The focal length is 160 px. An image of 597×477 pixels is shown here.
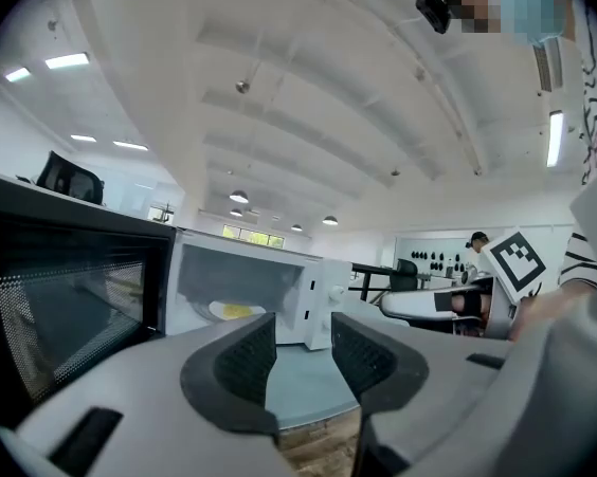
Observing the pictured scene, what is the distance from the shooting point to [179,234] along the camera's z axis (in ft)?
0.926

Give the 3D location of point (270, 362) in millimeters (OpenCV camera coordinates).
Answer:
(-21, 88, 97)

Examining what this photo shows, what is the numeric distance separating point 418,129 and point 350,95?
1.506 m

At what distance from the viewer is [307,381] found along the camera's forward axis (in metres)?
0.263

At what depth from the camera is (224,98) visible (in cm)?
241.3

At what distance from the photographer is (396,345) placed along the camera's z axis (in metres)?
0.059

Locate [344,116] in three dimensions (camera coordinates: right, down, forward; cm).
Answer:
(87.7, -238.9, 258.6)

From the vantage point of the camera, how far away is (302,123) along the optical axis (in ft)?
9.843

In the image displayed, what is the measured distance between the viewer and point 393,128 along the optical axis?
2.525 meters

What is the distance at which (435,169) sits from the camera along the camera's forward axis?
10.497 ft

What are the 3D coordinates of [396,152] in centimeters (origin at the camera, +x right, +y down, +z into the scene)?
(232.4, -205.9, 314.7)

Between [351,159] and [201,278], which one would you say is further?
[351,159]

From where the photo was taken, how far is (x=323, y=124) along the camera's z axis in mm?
2916

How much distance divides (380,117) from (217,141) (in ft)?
13.101

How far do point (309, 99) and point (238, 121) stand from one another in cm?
167.9

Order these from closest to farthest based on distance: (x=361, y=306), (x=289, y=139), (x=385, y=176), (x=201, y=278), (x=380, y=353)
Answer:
(x=380, y=353) < (x=201, y=278) < (x=361, y=306) < (x=289, y=139) < (x=385, y=176)

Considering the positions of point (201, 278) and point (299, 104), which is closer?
point (201, 278)

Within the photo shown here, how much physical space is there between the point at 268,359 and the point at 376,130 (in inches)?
150.99

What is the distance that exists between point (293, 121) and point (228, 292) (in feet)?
12.008

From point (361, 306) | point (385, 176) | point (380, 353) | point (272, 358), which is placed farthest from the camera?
point (385, 176)

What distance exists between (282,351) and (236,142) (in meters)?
4.661

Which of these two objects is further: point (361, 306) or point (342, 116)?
point (342, 116)

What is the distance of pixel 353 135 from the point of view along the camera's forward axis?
3057 millimetres
